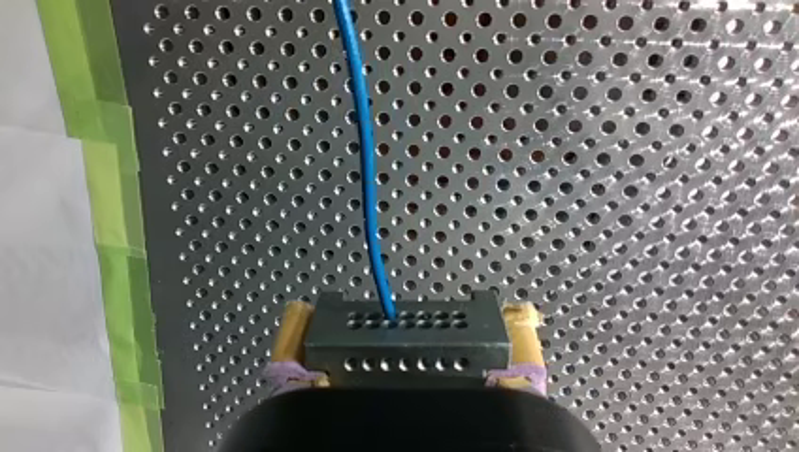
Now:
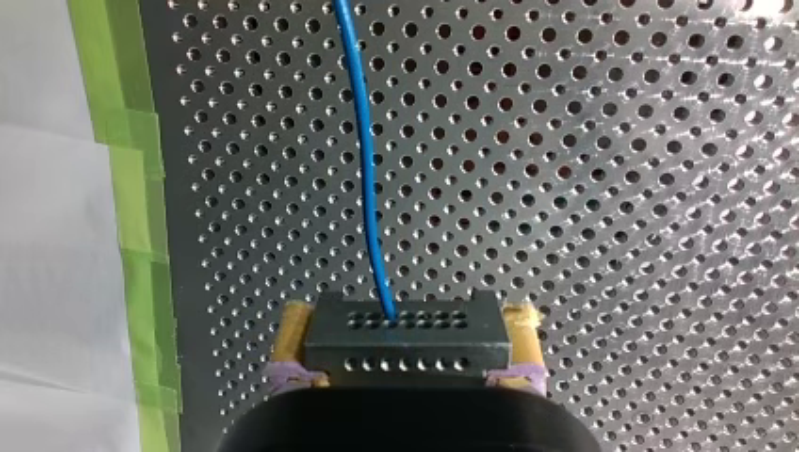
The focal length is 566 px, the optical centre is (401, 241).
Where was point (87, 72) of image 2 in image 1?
[57, 65]
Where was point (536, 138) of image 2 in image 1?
[509, 123]
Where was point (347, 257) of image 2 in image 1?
[326, 246]
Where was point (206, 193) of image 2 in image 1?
[182, 185]
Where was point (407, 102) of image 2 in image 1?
[382, 90]
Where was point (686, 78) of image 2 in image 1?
[654, 60]
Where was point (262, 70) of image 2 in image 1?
[236, 60]
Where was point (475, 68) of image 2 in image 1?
[448, 55]
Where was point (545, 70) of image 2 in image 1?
[517, 56]
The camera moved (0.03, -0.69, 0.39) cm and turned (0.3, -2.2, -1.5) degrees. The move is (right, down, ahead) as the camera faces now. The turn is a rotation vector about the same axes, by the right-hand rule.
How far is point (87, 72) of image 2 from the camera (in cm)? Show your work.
Same point in image 1: (57, 65)
Lens distortion: small
With the camera's turn undone = (57, 65) rotated by (-0.3, 2.2, 1.5) degrees = (91, 64)
Disparity in y = 64 - 72 = -8 px, too small to triangulate
Depth ≈ 38.3 cm
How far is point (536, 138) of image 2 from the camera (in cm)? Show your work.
Same point in image 1: (509, 123)
Lens distortion: small
With the camera's turn undone = (509, 123) rotated by (-0.3, 2.2, 1.5) degrees = (535, 128)
Disparity in y = 128 - 138 = -10 px
Pixels from centre = 128 - 241 = -113 px
Depth = (focal length * move down - pixels from centre * move ahead) / disparity = (566 * (-0.69) - (-113) * 0.39) / (-10) = (-390.54 - (-44.07)) / (-10) = -346.47 / (-10) = 34.6 cm
